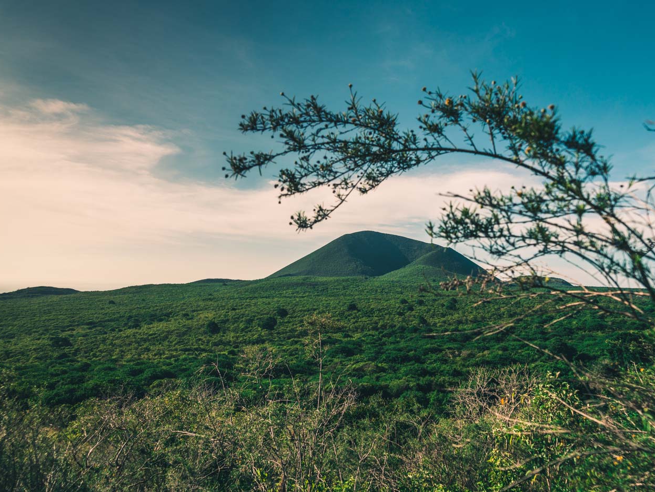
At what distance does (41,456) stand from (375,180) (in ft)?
27.0

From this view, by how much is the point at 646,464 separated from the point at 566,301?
2.21 meters

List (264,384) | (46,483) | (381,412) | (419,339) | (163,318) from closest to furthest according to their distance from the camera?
(46,483), (381,412), (264,384), (419,339), (163,318)

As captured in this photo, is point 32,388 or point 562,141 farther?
point 32,388

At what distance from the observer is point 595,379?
3349 mm

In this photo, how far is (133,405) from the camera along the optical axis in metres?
14.4

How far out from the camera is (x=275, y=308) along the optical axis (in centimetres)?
6005

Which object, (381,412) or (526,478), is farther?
(381,412)

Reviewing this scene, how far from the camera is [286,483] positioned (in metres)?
6.72

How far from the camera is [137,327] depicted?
51.9 meters

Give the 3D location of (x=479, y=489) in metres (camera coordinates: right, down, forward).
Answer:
(3.87, 6.18, 8.60)

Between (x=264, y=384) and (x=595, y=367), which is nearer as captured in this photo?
(x=595, y=367)

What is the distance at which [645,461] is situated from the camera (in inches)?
161

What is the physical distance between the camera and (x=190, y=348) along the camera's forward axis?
132 feet

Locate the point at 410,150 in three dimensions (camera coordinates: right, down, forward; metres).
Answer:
(1.01, -1.14, 4.09)

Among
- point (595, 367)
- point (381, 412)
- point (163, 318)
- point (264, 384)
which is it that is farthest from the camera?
point (163, 318)

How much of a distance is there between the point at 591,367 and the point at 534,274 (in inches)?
977

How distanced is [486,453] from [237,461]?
6932 millimetres

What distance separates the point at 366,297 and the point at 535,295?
70.1 metres

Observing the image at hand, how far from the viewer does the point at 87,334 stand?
47.6 metres

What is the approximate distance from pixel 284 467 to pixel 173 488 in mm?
2925

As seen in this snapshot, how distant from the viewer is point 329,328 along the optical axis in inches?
1860

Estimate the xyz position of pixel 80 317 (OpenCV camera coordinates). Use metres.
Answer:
(-40.77, 11.87, 58.18)
